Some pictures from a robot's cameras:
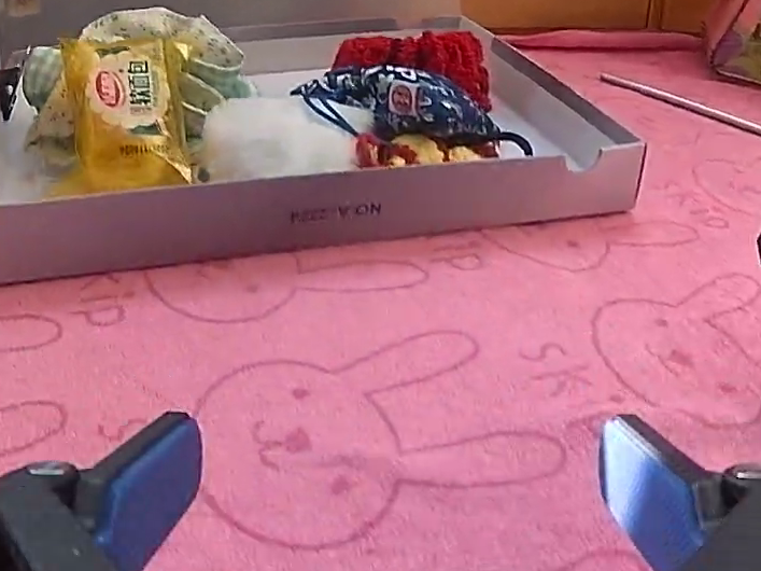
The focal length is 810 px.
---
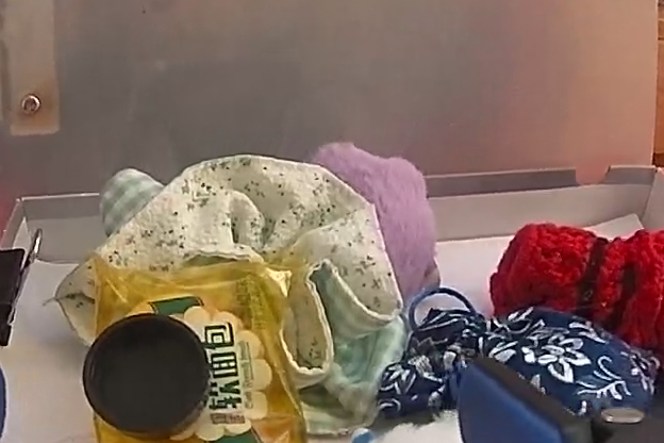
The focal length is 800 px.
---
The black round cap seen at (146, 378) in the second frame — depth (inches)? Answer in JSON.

{"estimate_in": 8.1}

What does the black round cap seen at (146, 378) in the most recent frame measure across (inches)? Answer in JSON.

{"estimate_in": 1.4}

